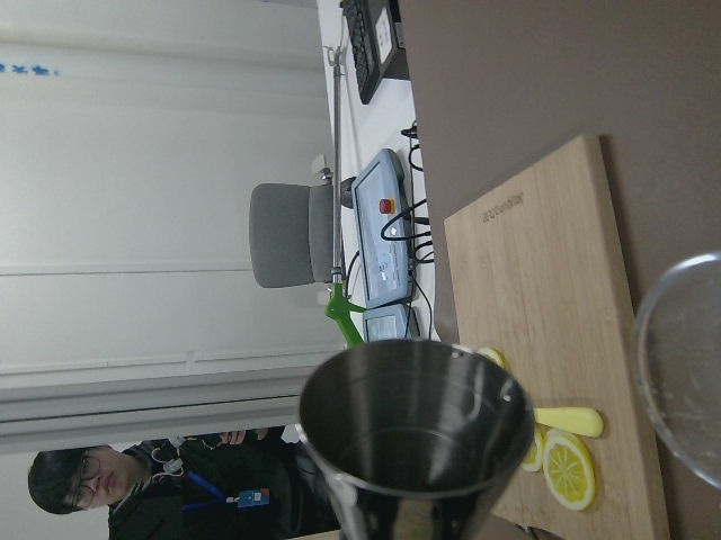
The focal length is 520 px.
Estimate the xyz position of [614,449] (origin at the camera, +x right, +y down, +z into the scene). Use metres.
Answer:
(0.191, 0.133, 0.395)

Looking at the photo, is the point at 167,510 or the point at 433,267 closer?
the point at 433,267

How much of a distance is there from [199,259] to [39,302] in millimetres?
691

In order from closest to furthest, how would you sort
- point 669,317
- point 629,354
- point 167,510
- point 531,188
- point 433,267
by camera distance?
point 669,317 < point 629,354 < point 531,188 < point 433,267 < point 167,510

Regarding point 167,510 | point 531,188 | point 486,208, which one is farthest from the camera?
point 167,510

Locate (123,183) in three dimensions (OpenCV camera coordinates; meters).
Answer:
(-1.108, -0.416, 2.441)

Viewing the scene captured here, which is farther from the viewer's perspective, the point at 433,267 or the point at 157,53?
the point at 157,53

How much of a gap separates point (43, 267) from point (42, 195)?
0.324 metres

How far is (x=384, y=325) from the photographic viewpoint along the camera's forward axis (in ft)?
3.494

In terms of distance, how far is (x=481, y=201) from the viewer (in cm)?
55.7

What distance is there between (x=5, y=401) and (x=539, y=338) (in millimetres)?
500

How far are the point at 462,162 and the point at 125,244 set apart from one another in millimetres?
2150

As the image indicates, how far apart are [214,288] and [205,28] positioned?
1.152 meters

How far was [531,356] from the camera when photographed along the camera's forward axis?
486mm

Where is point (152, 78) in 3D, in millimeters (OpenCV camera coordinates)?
(-985, -923, 2473)

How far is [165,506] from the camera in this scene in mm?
1107

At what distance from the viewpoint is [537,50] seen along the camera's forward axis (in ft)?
1.605

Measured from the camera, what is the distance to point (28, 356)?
221.2cm

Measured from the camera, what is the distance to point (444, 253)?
66.4 cm

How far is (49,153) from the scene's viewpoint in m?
2.351

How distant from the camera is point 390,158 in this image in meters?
1.022

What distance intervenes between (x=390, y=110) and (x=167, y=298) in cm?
171.3

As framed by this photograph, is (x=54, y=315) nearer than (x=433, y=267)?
No
